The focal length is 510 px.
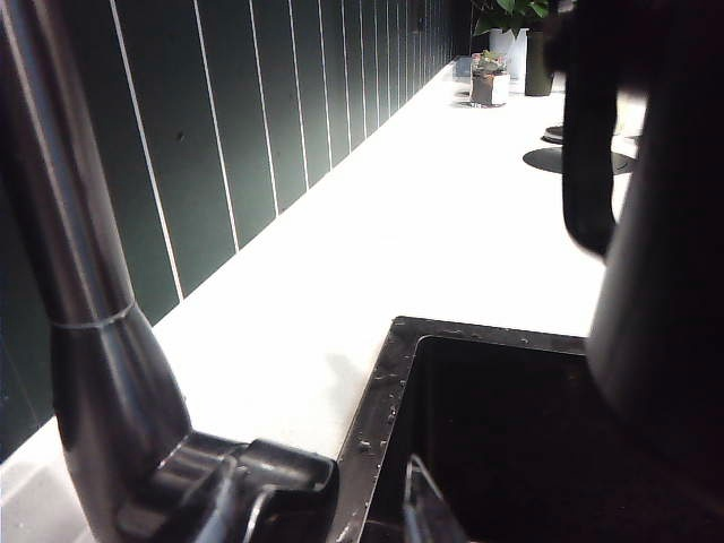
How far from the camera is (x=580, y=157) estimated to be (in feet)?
0.483

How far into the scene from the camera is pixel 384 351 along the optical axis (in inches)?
14.56

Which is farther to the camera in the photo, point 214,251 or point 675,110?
point 214,251

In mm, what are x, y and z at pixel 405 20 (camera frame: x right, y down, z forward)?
(61, -451, 923)

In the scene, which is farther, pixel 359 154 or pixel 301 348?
pixel 359 154

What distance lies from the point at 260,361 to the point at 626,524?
0.315 metres

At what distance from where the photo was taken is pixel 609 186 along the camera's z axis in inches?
5.88

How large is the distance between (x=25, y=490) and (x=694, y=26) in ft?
0.899

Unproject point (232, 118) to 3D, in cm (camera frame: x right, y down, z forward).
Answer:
(-10.2, -11.4, 37.9)

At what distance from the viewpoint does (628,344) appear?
4.20 inches

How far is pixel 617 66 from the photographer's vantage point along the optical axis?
0.435 feet

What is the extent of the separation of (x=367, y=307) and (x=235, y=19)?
241 millimetres

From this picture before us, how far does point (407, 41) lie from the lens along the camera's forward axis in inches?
37.81

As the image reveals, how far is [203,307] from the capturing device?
0.350 m

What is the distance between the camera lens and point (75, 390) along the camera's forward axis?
0.153 m

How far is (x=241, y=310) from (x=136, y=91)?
0.569 ft

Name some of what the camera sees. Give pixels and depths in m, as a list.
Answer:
- mug (668,260): 0.094 m
- lever (266,476): 0.162 m

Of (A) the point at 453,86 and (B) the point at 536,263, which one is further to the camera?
(A) the point at 453,86
